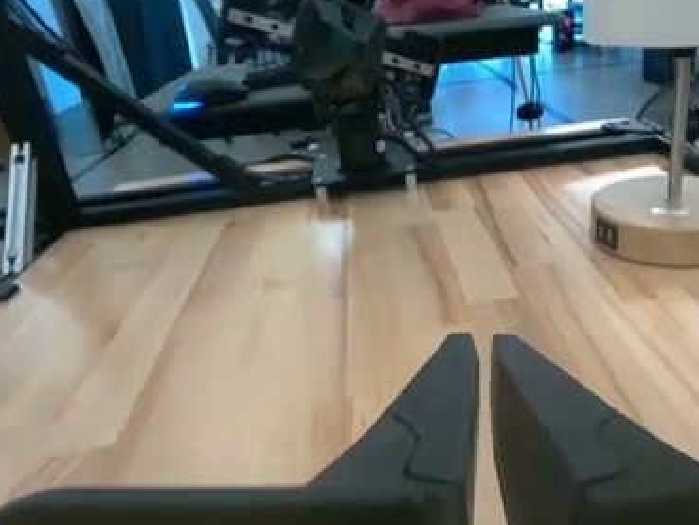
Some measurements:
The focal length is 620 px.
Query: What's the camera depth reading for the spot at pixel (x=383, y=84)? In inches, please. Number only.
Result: 21.1
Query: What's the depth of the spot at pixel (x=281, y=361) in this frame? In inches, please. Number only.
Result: 17.3
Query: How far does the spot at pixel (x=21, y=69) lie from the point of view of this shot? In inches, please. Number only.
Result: 27.3
